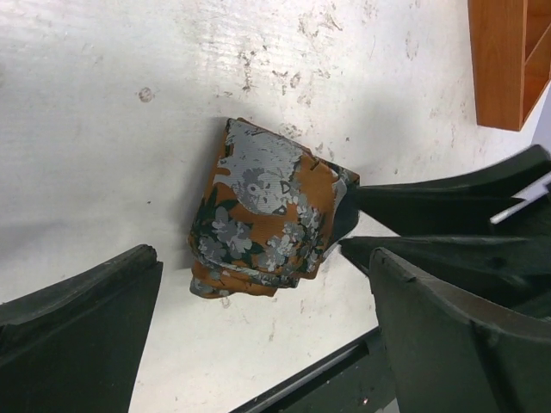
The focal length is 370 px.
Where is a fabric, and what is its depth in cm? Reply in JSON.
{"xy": [275, 212], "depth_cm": 18.8}
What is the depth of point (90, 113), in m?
0.161
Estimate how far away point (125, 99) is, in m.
0.170
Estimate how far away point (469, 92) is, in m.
0.422
